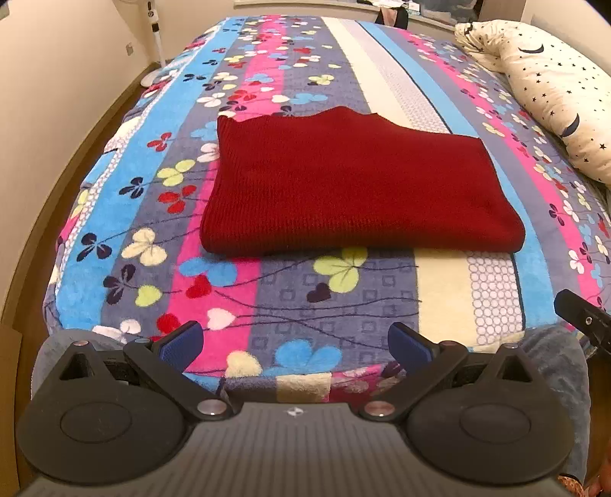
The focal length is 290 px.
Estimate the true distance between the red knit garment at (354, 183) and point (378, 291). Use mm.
It's about 156 millimetres.
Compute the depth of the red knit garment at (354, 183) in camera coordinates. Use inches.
The depth is 15.5 inches.
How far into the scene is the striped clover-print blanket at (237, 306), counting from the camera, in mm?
Roughly 338 millimetres from the viewpoint.
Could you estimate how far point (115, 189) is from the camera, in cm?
42.6 centimetres from the camera.
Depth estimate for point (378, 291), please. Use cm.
Somewhere near 35.5 centimetres.
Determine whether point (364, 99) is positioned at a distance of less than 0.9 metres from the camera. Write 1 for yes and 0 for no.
1
